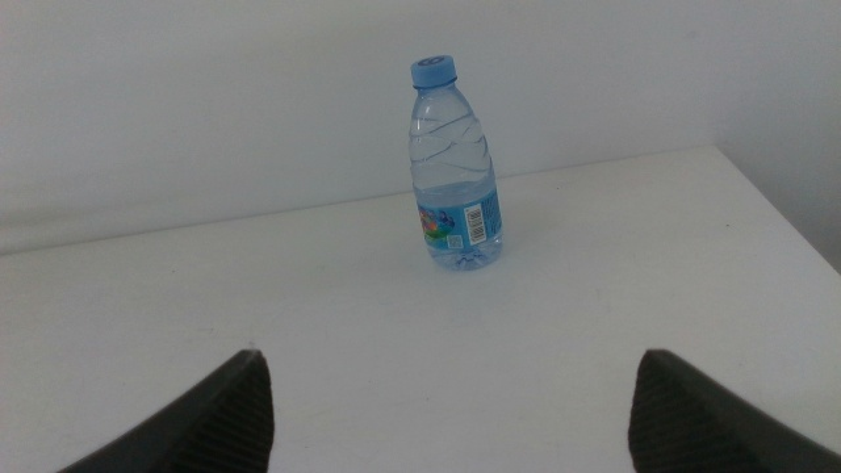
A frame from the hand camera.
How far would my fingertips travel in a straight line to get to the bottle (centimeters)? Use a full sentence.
Right now, the bottle is 34.5 centimetres from the gripper tips.
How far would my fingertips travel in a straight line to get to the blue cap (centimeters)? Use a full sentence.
Right now, the blue cap is 34.4 centimetres from the gripper tips.
